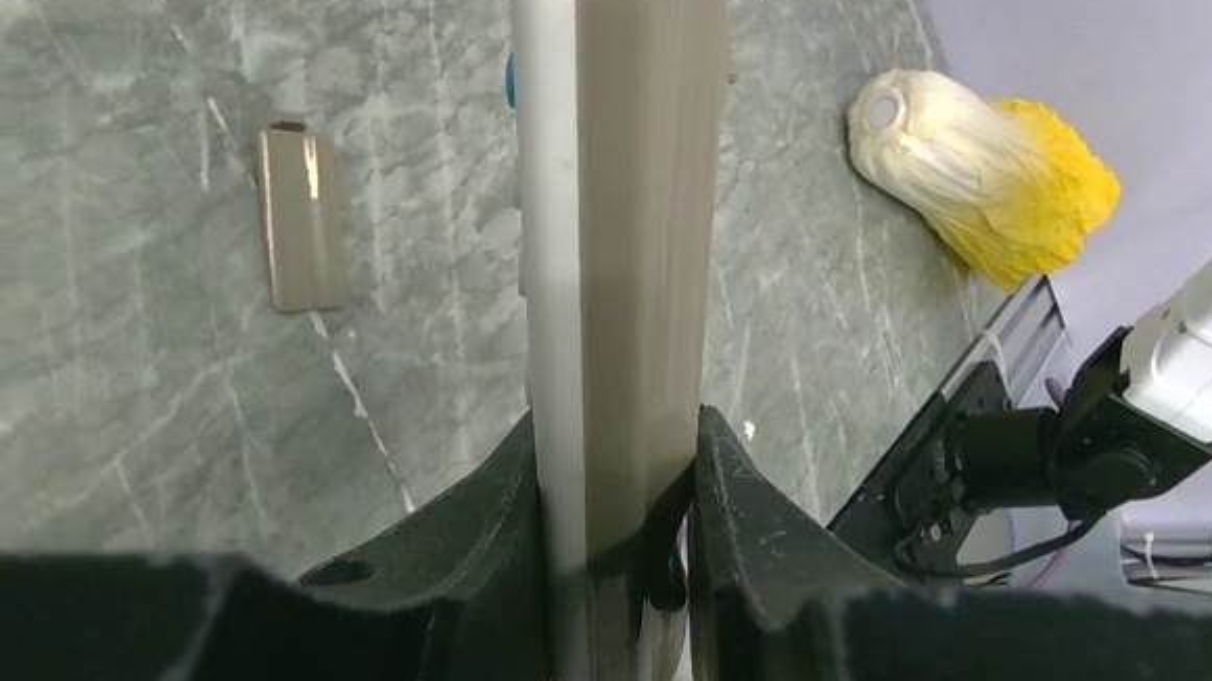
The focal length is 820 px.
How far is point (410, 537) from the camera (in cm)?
8.5
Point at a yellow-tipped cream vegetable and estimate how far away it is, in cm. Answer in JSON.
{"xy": [999, 178], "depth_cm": 52.4}
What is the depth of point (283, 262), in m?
0.249
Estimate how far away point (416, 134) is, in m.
0.295
